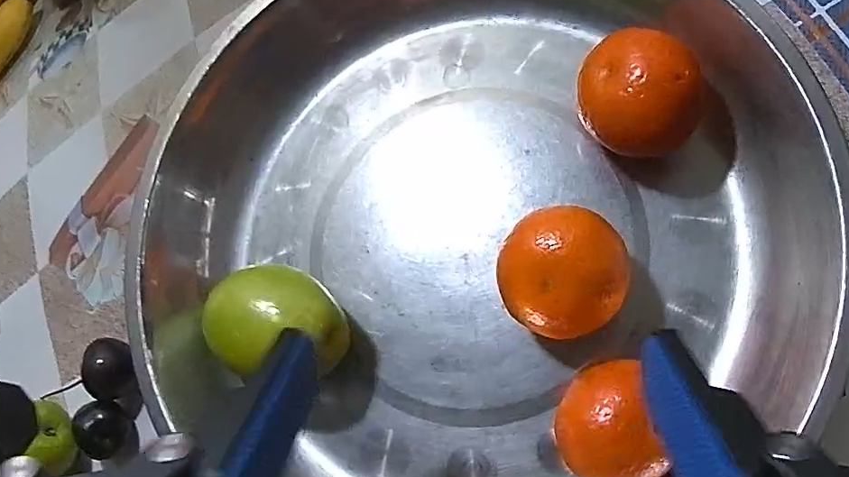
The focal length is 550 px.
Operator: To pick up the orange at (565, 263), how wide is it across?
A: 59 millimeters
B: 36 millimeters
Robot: B
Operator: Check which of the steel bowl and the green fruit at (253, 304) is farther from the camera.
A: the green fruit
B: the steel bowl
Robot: B
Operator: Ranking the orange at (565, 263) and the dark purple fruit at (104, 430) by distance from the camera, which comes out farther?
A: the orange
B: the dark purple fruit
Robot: B
